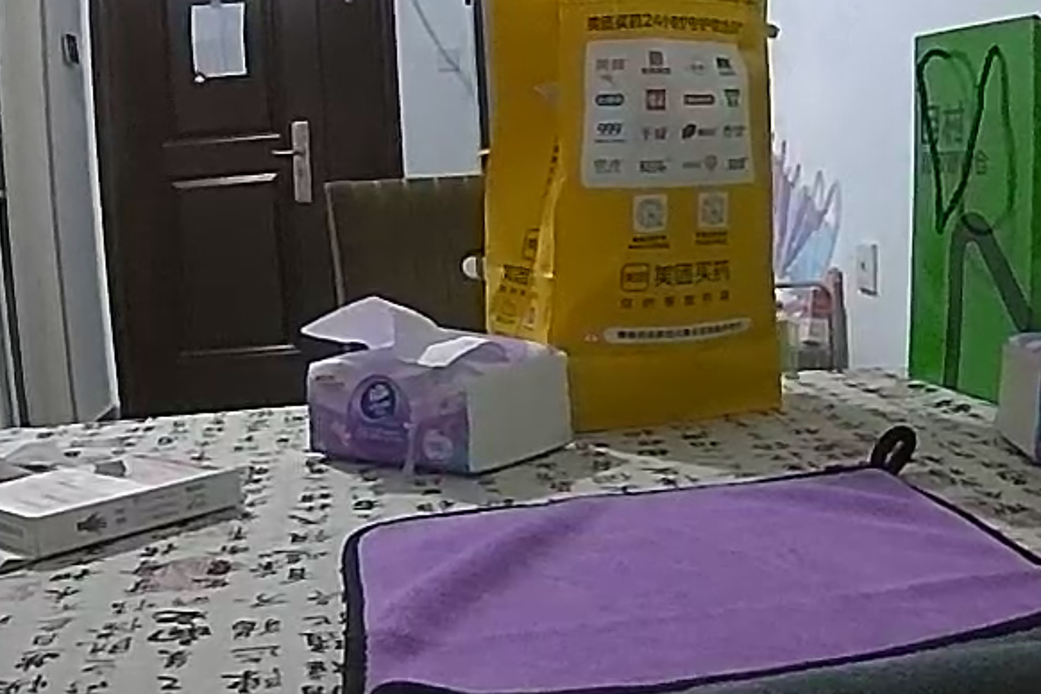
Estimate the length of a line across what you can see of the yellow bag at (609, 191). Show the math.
Actual size ≈ 19.2 cm
Endpoints: (484, 196), (770, 186)
Size in the image = √((770 − 484)² + (196 − 186)²) = 286 px
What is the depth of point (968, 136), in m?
0.892
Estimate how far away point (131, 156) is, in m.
4.776
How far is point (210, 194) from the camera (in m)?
4.826
